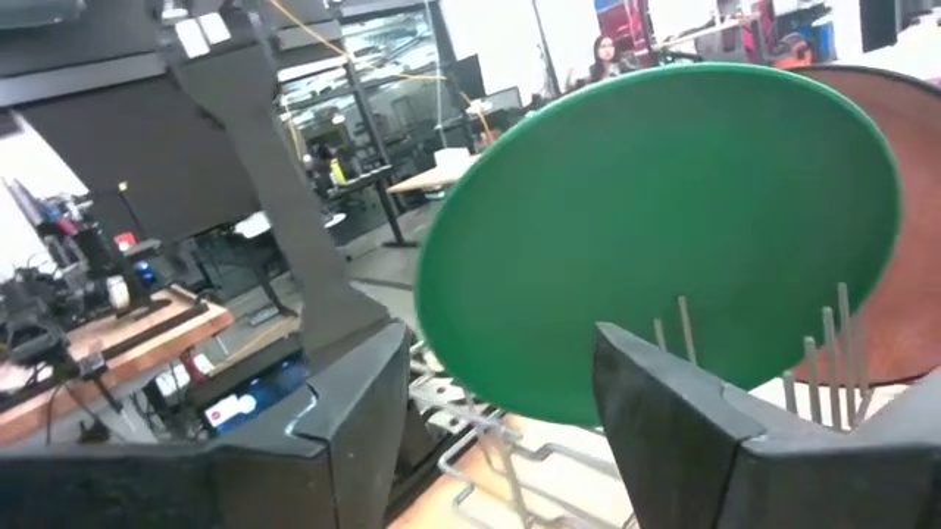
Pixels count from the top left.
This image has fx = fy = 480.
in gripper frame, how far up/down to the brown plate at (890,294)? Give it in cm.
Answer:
6.2 cm down
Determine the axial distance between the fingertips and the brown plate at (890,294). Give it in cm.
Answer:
about 16.3 cm
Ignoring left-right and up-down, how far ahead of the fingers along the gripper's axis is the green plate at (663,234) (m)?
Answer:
about 0.146 m
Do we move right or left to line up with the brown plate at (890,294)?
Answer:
right
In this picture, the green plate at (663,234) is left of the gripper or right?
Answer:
right
